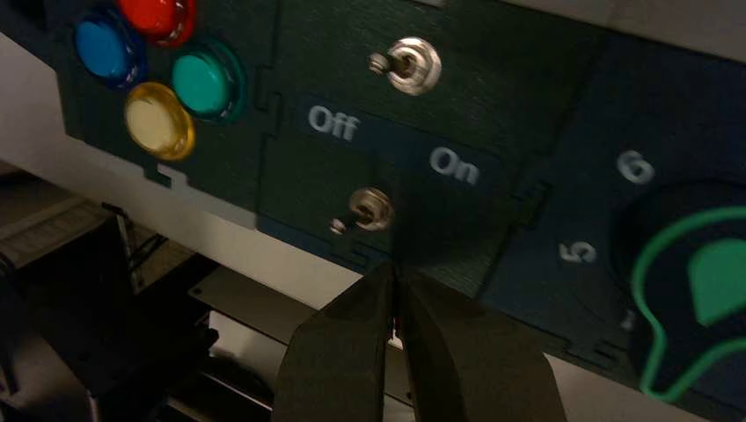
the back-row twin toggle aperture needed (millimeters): 19
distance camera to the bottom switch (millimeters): 145
